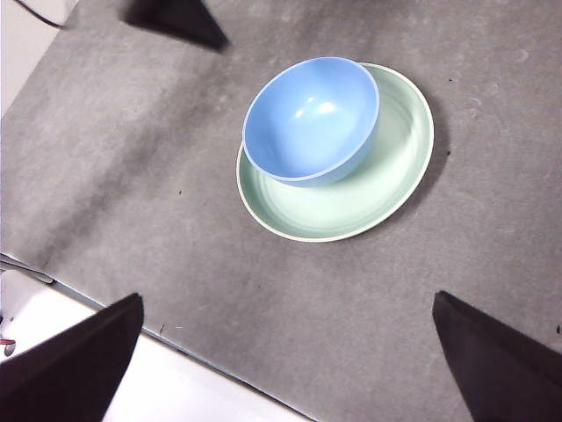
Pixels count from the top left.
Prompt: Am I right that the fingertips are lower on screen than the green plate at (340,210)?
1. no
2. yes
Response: 2. yes

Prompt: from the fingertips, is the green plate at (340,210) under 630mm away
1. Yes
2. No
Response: 1. Yes

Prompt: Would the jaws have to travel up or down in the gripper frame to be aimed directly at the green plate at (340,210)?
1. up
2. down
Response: 2. down

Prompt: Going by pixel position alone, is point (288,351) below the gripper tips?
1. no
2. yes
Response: 2. yes

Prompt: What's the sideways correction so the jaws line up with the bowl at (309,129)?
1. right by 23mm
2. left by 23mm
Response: 1. right by 23mm

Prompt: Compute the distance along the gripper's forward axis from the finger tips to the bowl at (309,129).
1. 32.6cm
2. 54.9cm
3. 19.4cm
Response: 1. 32.6cm

